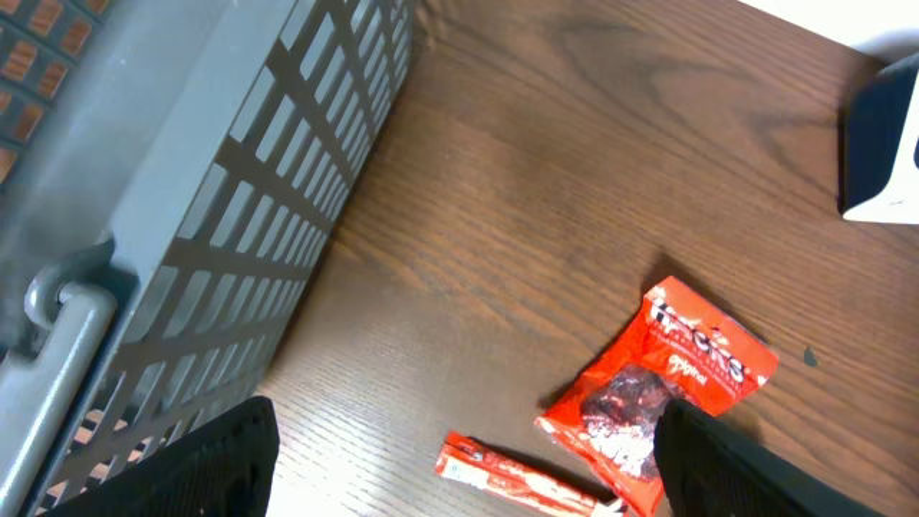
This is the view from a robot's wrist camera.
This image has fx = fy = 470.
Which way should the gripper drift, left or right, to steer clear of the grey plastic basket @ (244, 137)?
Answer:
right
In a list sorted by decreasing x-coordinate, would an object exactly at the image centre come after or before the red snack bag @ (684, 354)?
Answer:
after
